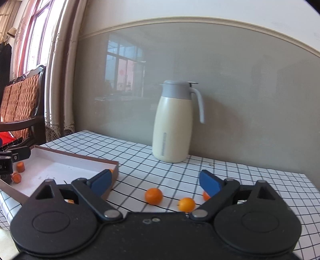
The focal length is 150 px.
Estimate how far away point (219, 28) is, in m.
0.441
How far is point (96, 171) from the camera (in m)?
0.400
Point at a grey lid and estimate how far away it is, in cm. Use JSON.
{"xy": [176, 91], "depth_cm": 45.4}
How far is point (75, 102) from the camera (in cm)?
78.4
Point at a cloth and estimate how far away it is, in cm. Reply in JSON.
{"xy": [137, 179], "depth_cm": 40.0}
